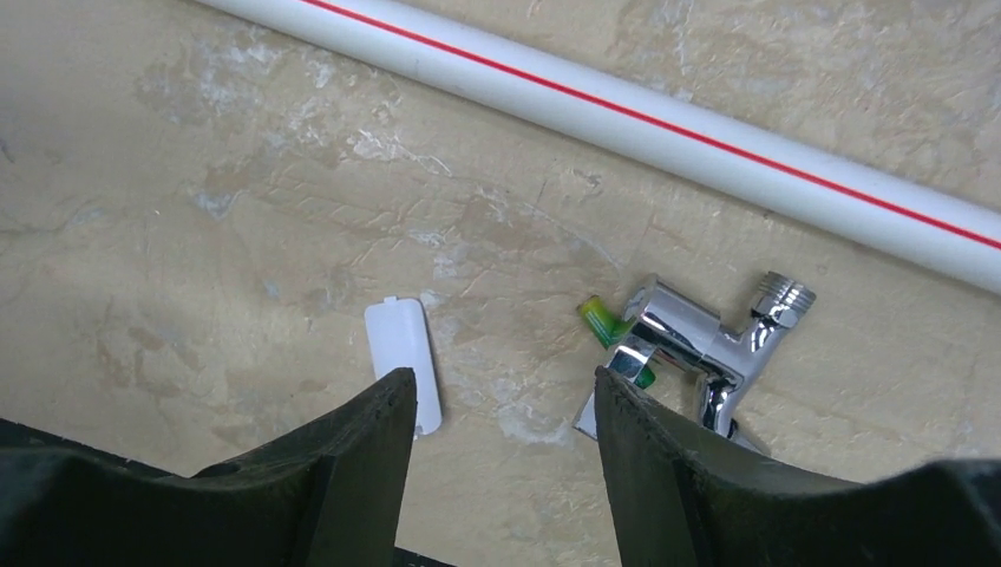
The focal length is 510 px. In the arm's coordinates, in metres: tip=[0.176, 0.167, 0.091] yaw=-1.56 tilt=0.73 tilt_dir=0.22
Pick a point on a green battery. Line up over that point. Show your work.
Green battery: at (602, 321)
Where the gripper would land: (536, 334)
Gap right in the image: about 0.028 m
Gap up in the image: about 0.008 m
Image right, in the arm's axes = (cos(yaw), sin(yaw)) = (cos(-1.56), sin(-1.56)) = (0.011, -1.000)
Image up, in the arm's axes = (-sin(yaw), cos(yaw)) = (1.000, 0.011)
Move = gap right * image right + gap up * image up = 0.028 * (0.011, -1.000) + 0.008 * (1.000, 0.011) = (0.008, -0.028) m
Goal = tip + move = (0.176, 0.167) + (0.008, -0.028) = (0.184, 0.139) m
Length of the move = sqrt(0.008^2 + (-0.028)^2) = 0.029 m
Lined up before the move (within 0.02 m)? 0.029 >= 0.02, so no
